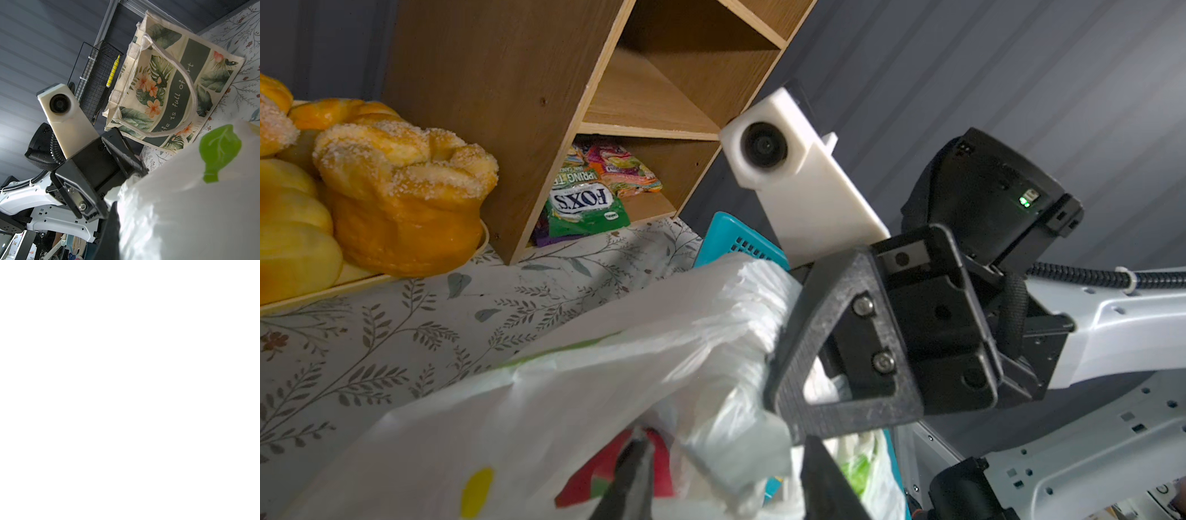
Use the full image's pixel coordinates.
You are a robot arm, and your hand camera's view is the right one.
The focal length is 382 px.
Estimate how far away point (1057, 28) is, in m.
0.505
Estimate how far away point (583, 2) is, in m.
0.301
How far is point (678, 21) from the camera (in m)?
0.596
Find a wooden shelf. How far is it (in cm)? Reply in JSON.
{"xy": [511, 49], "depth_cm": 34.4}
